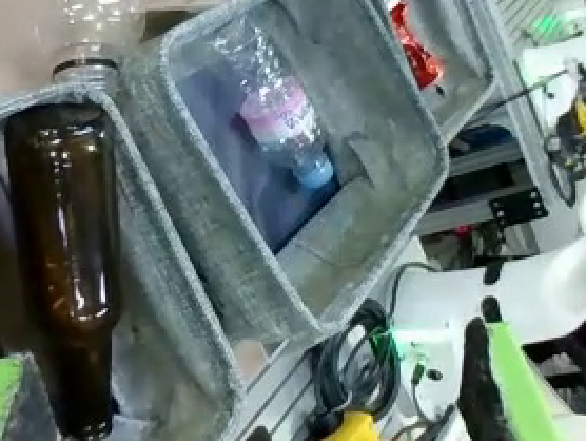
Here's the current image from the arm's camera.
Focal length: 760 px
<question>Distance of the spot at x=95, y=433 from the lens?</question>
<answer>42.4 centimetres</answer>
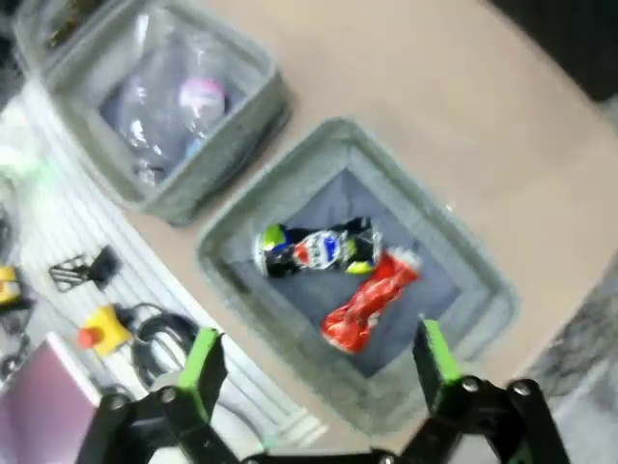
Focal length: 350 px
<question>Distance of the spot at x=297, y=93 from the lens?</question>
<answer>42.0 centimetres</answer>
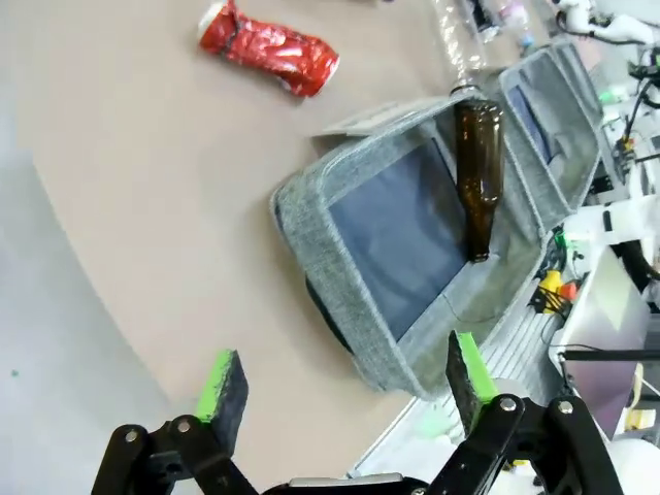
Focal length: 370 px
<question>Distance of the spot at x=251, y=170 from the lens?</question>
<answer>31.0 centimetres</answer>
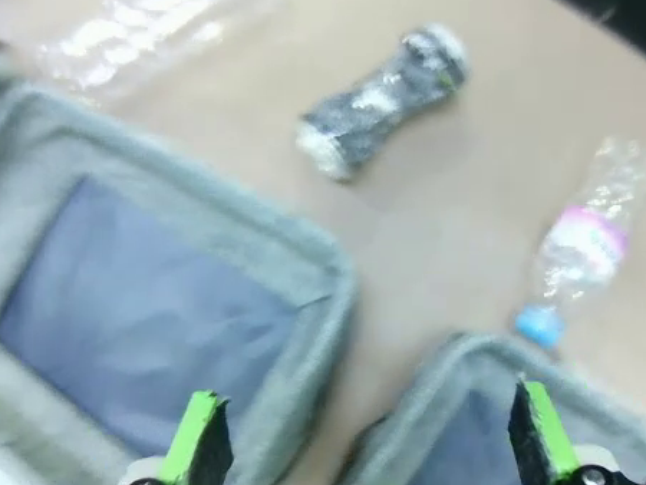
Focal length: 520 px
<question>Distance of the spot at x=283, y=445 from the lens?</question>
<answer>28.2 centimetres</answer>
